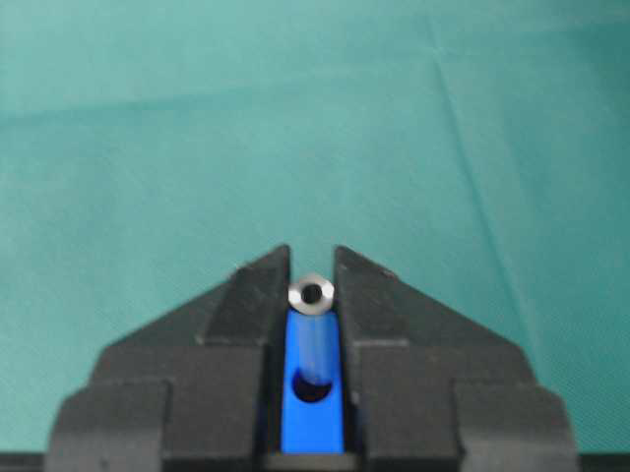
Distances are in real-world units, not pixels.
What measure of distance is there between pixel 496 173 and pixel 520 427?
220 millimetres

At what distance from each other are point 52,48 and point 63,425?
29.6 cm

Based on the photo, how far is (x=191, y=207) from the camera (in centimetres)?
28.1

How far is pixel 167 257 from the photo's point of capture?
270 millimetres

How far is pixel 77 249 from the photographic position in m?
0.273

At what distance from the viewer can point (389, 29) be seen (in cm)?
32.6

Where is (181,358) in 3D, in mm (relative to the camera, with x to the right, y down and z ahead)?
(-19, 16, 92)

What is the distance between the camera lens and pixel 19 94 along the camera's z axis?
0.313m

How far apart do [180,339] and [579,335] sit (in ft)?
0.642

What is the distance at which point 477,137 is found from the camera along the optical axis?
0.293m

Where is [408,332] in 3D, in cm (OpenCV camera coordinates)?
(1.5, 1.4, 10.0)

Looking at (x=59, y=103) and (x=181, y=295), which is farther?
(x=59, y=103)

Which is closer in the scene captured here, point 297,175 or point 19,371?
point 19,371

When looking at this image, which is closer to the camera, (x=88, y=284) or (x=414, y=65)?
(x=88, y=284)

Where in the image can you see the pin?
(311, 295)

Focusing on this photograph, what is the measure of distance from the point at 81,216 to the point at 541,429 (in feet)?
0.796

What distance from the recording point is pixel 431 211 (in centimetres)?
27.6

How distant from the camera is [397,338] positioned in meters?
0.098
